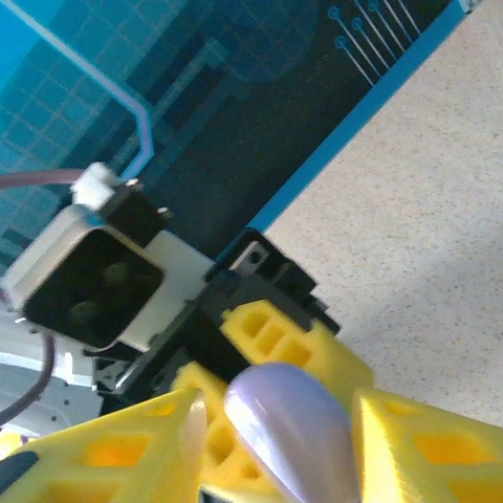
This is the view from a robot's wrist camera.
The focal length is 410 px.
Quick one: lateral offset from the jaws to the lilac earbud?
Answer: right: 0.4 centimeters
